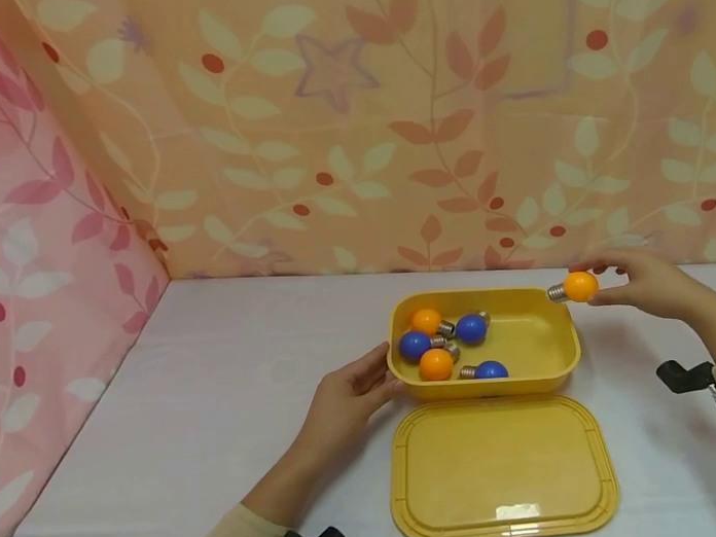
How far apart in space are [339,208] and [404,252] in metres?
0.14

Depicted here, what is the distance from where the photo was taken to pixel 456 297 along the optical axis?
76.8cm

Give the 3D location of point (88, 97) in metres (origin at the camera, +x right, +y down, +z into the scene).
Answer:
(-0.310, -0.227, 0.638)

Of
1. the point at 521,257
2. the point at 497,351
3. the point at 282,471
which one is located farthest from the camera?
the point at 521,257

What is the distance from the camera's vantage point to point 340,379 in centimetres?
56.9

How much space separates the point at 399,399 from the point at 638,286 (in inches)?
13.36

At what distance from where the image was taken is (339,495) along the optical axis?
563 mm

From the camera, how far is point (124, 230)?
0.77 metres

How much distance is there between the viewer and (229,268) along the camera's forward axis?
863 millimetres

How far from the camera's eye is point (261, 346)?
753 mm

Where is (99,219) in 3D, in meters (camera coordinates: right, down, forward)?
(-0.328, -0.073, 0.717)

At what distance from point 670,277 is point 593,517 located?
29.2cm

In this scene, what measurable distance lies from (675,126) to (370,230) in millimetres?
466

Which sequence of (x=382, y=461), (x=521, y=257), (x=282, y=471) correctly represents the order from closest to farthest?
1. (x=282, y=471)
2. (x=382, y=461)
3. (x=521, y=257)

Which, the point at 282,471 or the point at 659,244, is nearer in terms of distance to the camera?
the point at 282,471

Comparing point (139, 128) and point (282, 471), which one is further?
point (139, 128)

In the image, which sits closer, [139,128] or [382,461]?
[382,461]

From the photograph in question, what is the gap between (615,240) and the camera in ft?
2.31

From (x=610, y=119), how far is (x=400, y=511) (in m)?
0.57

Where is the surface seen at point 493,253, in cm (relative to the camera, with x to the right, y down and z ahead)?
(22.3, -2.6, 76.9)

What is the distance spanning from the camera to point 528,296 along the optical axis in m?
0.74

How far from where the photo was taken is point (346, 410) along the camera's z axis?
21.30 inches

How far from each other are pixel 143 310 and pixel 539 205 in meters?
0.62
